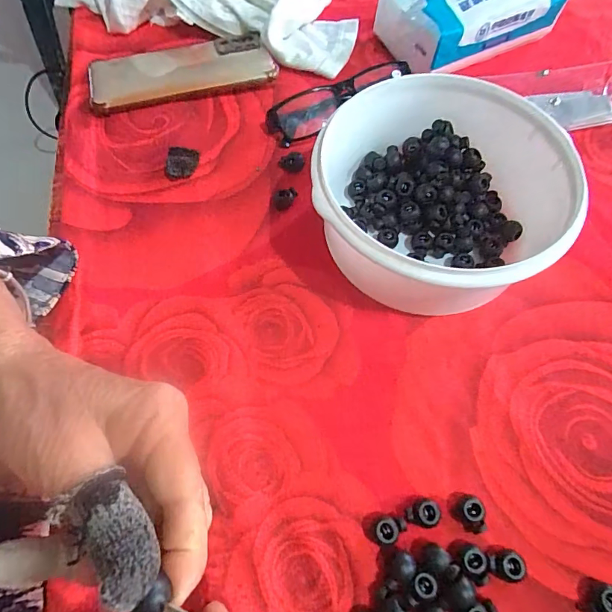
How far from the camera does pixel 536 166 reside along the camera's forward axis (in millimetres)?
298

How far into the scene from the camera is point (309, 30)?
424mm

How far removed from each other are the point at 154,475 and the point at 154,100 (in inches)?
12.95

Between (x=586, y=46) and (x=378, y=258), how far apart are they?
1.302 feet

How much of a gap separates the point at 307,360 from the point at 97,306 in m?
0.15

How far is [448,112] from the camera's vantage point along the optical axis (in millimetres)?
313

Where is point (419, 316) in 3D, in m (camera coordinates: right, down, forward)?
(0.079, 0.008, 0.299)

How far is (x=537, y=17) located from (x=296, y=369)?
388mm

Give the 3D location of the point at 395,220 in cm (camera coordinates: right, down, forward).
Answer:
(6.6, -6.3, 31.7)

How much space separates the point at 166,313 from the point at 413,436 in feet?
0.60

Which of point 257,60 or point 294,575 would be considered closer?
point 294,575

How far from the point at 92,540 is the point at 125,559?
0.01m

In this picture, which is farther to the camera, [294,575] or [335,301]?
[335,301]

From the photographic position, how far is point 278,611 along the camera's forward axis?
225 mm

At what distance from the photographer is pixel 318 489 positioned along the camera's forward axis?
253mm

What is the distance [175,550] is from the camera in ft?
0.54

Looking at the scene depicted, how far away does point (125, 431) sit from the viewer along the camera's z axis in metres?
0.18

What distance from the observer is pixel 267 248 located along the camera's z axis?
32.7 cm

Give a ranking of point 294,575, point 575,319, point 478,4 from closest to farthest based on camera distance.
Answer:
point 294,575, point 575,319, point 478,4

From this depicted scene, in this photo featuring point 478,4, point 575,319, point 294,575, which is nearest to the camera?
point 294,575

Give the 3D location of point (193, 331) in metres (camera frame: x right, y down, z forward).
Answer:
(-0.076, 0.017, 0.290)

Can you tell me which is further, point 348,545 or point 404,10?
point 404,10

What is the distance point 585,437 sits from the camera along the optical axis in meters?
0.26
